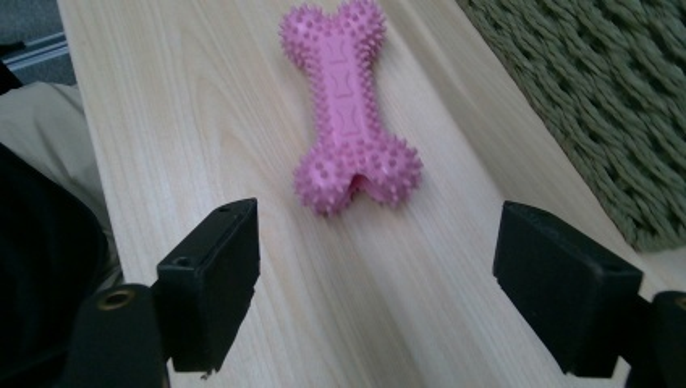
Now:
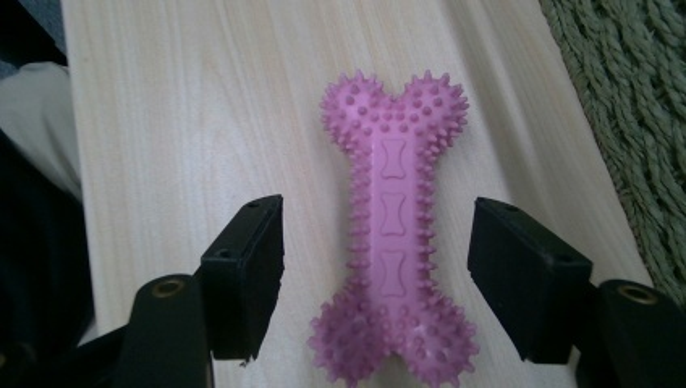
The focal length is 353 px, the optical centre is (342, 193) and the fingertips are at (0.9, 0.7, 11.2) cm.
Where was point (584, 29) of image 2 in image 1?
out of view
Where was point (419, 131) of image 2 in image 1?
[353, 33]
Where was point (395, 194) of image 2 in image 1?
[341, 70]
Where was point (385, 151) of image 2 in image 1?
[330, 46]
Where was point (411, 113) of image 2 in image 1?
[344, 22]
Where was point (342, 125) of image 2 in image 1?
[295, 38]
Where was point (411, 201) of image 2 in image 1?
[355, 75]
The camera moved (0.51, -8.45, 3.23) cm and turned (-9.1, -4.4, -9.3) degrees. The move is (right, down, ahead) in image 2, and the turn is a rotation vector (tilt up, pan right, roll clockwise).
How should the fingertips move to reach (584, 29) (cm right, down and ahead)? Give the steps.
Match in image 1: out of view, so can't triangulate
Depth by eye ≈ 14.8 cm
Right of the camera ≈ 10.3 cm
Down from the camera ≈ -7.0 cm
Offset = (right, down, depth) − fingertips = (10.3, -7.0, 14.8) − (0.9, 0.7, 11.2) = (9.4, -7.7, 3.6) cm
Between the fingers? no
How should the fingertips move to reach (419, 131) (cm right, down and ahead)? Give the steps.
Match in image 1: (353, 33)
Lens distortion: small
Without the rotation = (353, 33) rotated by (9.1, 4.4, 9.3) degrees = (416, -35)
Disparity in y = -35 − 131 = -166 px
Pixels from centre = -35 − 193 = -228 px
Depth = (focal length × move down − pixels from centre × move ahead) / disparity = (353 × (-8.45) − (-228) × 3.23) / (-166) = (-2982.85 − (-736.44)) / (-166) = -2246.41 / (-166) = 13.5 cm
Right of the camera = (x − centre x) × depth / focal length = (419 − 342) × 13.5 / 353 = 2.9 cm
Down from the camera = (y − centre y) × depth / focal length = (131 − 193) × 13.5 / 353 = -2.4 cm
Offset = (right, down, depth) − fingertips = (2.9, -2.4, 13.5) − (0.9, 0.7, 11.2) = (2.0, -3.1, 2.3) cm
Between the fingers? no
